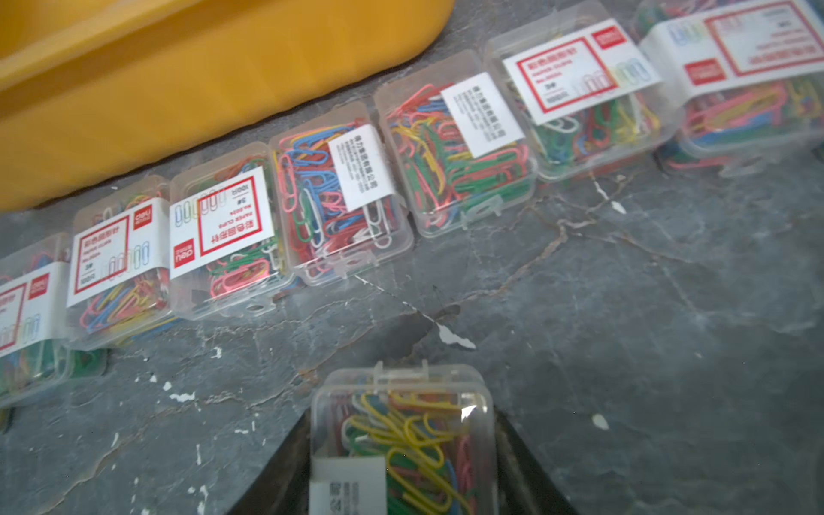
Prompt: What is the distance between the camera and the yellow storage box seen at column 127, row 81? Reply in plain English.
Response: Its depth is about 0.120 m.

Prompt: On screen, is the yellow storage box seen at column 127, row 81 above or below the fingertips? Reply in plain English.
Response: In the 2D image, the yellow storage box seen at column 127, row 81 is above the fingertips.

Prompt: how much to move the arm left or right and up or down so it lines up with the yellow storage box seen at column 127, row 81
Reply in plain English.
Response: About 0.116 m left and 0.095 m up.

